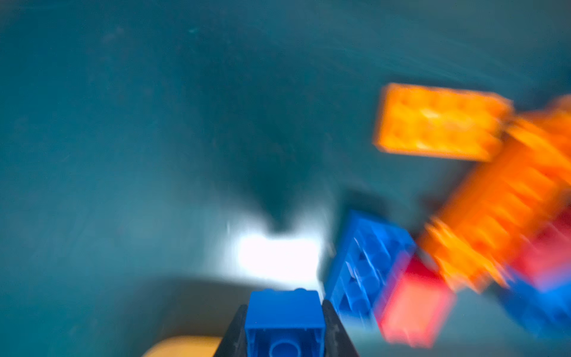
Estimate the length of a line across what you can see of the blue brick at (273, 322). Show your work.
Actual size: about 3.0 cm
Opposite edges: (245, 322), (324, 322)
Size in pixels = 324 - 245 = 79 px
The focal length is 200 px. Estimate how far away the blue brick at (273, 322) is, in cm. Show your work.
Distance from the camera = focal length * actual size / size in pixels = 200 * 3.0 / 79 = 7.6 cm
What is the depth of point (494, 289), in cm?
15.9
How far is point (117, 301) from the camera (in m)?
0.155
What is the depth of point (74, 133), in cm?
12.2
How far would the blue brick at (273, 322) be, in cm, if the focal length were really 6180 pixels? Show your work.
Distance from the camera = focal length * actual size / size in pixels = 6180 * 3.0 / 79 = 234.7 cm
